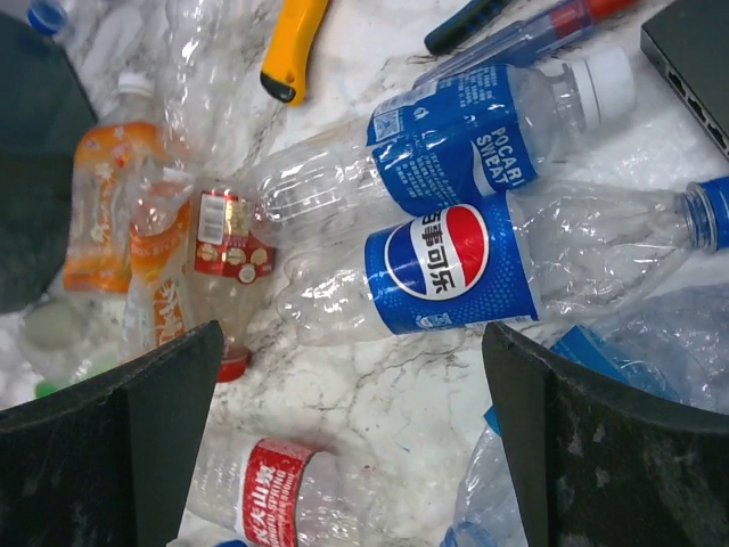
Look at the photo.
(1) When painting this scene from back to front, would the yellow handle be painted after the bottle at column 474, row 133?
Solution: no
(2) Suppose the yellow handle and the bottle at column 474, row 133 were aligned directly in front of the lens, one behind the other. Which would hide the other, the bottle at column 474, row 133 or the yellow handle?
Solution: the bottle
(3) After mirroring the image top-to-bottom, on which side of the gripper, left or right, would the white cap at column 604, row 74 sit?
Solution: right
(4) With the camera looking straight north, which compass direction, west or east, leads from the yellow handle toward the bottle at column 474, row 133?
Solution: east
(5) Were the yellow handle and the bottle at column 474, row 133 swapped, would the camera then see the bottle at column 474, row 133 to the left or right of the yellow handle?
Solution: left
